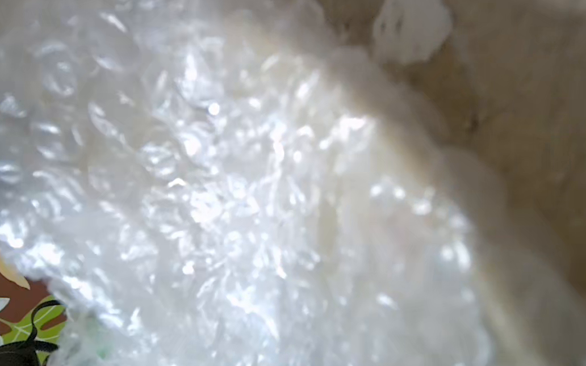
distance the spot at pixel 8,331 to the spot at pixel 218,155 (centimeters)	74.2
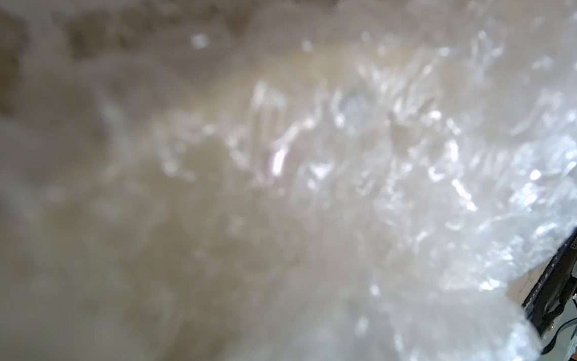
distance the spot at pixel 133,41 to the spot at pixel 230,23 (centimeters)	1.5
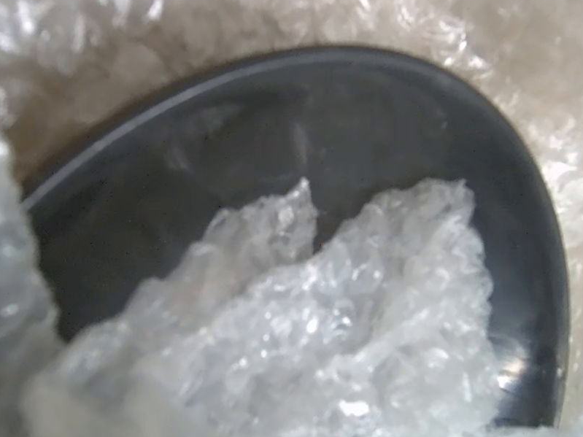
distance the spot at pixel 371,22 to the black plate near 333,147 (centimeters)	2.4
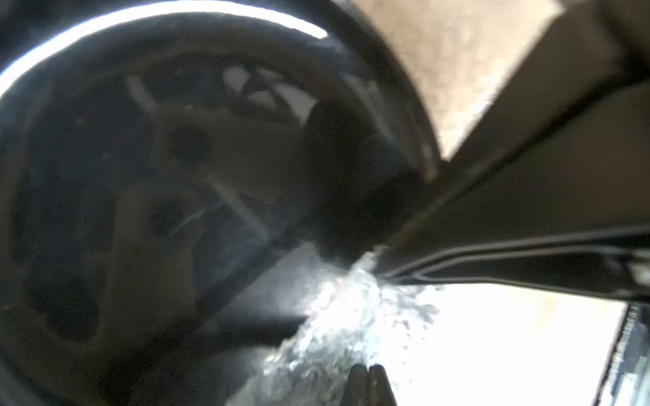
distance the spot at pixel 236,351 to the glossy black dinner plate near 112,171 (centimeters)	6.0
